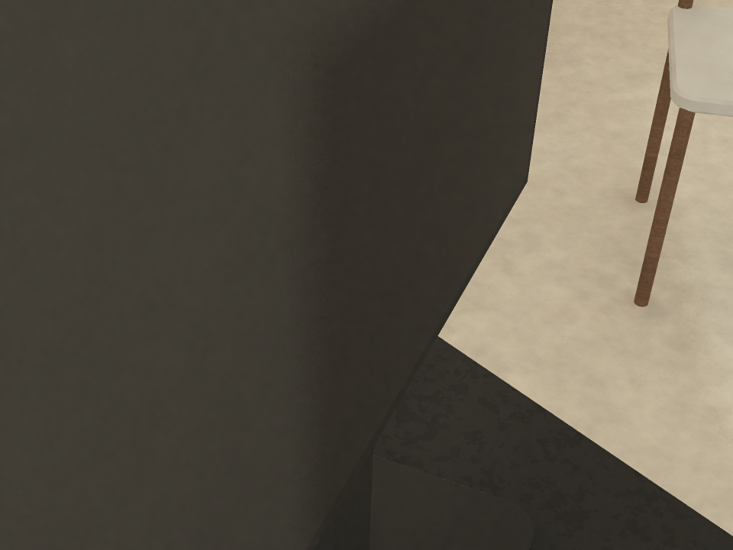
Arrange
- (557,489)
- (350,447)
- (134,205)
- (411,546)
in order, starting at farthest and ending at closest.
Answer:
(557,489) > (411,546) > (350,447) > (134,205)

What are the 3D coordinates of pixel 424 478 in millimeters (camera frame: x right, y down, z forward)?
(39, 139, 691)

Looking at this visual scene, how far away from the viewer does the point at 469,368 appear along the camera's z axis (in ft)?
2.607

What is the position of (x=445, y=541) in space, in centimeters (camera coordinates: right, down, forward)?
(5.1, 17.1, 65.0)

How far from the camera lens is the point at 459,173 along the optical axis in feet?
1.820

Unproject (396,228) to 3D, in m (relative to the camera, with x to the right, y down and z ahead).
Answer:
(0.014, -0.022, 0.472)

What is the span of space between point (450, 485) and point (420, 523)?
39 mm

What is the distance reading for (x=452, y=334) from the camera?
1.913m

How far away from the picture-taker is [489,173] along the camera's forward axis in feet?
2.052

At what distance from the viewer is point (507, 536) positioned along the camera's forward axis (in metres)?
0.654

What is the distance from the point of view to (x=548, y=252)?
6.983 feet

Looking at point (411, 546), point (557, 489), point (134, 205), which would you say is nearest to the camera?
point (134, 205)

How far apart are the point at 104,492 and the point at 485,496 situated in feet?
1.432

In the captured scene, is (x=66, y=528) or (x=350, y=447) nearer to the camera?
(x=66, y=528)

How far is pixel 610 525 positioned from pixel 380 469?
15.8 cm

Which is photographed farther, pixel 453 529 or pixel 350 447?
pixel 453 529

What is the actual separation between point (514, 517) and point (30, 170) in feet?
1.691

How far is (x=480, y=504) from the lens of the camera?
67.4 cm

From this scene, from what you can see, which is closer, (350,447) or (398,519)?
(350,447)

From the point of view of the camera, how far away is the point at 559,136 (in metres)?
2.519

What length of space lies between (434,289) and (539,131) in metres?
2.036

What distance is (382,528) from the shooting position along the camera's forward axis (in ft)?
2.156

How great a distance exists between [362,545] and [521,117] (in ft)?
0.964
